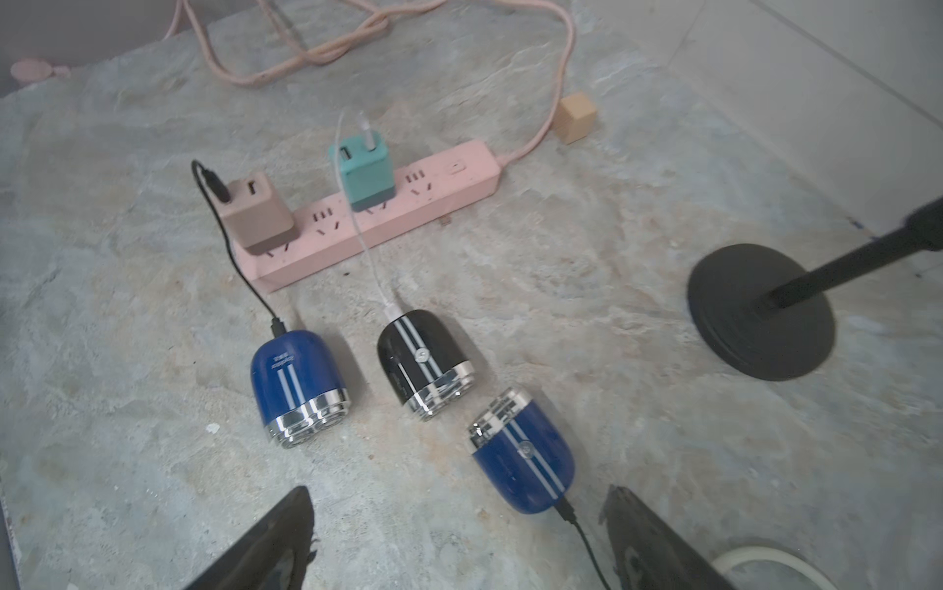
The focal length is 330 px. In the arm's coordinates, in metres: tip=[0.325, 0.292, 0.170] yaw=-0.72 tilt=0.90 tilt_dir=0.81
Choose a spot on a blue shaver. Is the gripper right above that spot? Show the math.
Blue shaver: at (520, 459)
Going straight down, the gripper lands at: (445, 487)
Offset right in the picture ≈ 0.047 m
Offset up in the picture ≈ 0.016 m
Picture right, in the arm's axes = (cos(yaw), sin(yaw)) = (cos(-0.72), sin(-0.72)) = (0.752, -0.659)
Picture up, in the arm's axes = (-sin(yaw), cos(yaw)) = (0.659, 0.752)
Move = offset right × picture right + offset up × picture up = 0.047 × (0.752, -0.659) + 0.016 × (0.659, 0.752) = (0.046, -0.019) m
New position = tip + move = (0.325, 0.292) + (0.046, -0.019) = (0.371, 0.273) m
Distance to move = √(0.046² + (-0.019)²) = 0.050 m
Lined up (within 0.02 m)? 0.050 ≥ 0.02, so no
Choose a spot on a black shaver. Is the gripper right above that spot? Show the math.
Black shaver: at (424, 357)
Going straight down, the gripper lands at: (445, 487)
Offset right in the picture ≈ -0.018 m
Offset up in the picture ≈ 0.078 m
Picture right, in the arm's axes = (cos(yaw), sin(yaw)) = (cos(-0.72), sin(-0.72)) = (0.752, -0.659)
Picture up, in the arm's axes = (-sin(yaw), cos(yaw)) = (0.659, 0.752)
Move = offset right × picture right + offset up × picture up = -0.018 × (0.752, -0.659) + 0.078 × (0.659, 0.752) = (0.038, 0.071) m
New position = tip + move = (0.325, 0.292) + (0.038, 0.071) = (0.363, 0.363) m
Distance to move = √(0.038² + 0.071²) = 0.081 m
Lined up (within 0.02 m)? 0.081 ≥ 0.02, so no
